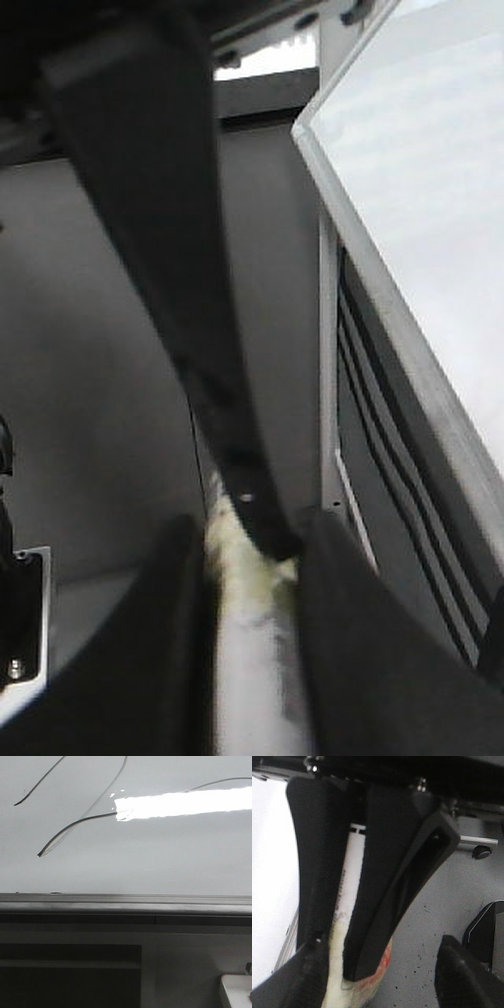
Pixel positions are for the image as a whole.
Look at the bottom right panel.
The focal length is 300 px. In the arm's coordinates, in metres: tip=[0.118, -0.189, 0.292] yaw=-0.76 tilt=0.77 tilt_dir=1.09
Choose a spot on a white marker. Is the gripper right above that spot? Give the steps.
White marker: at (341, 1005)
Spot straight below the gripper: (383, 956)
Offset right in the picture ≈ -0.015 m
Offset up in the picture ≈ -0.018 m
Picture right, in the arm's axes = (cos(yaw), sin(yaw)) = (cos(-0.76), sin(-0.76)) = (0.725, -0.689)
Picture up, in the arm's axes = (-sin(yaw), cos(yaw)) = (0.689, 0.725)
Move = offset right · picture right + offset up · picture up = -0.015 · (0.725, -0.689) + (-0.018) · (0.689, 0.725) = (-0.023, -0.003) m
Target = tip + move = (0.118, -0.189) + (-0.023, -0.003) = (0.095, -0.192) m
Length of the move = √((-0.023)² + (-0.003)²) = 0.023 m
Lined up (within 0.02 m)? 0.023 ≥ 0.02, so no
